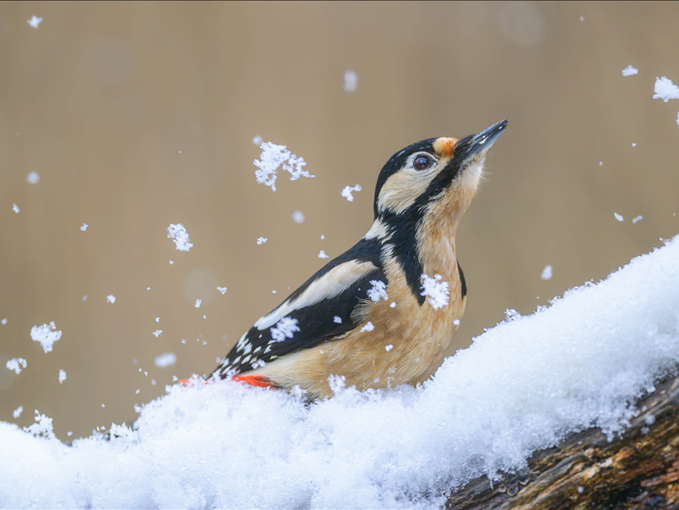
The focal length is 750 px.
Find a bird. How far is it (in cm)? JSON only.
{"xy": [378, 285], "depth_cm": 29.5}
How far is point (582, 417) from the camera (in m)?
0.214
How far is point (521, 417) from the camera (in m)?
0.222
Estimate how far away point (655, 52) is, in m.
0.427
